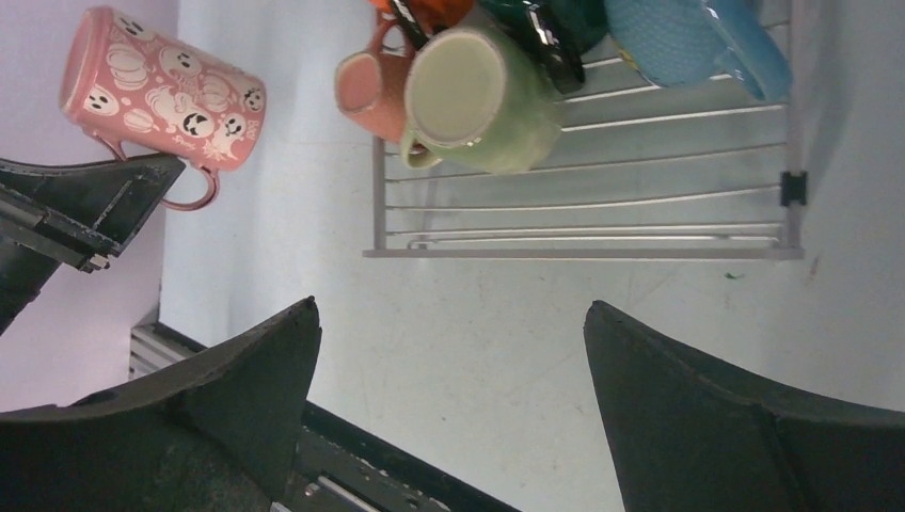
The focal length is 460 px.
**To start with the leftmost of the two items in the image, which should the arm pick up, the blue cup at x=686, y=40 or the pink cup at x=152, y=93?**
The pink cup.

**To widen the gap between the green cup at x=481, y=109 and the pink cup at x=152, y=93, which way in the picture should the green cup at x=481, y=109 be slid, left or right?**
Right.

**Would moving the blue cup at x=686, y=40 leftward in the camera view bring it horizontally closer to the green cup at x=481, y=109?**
Yes.

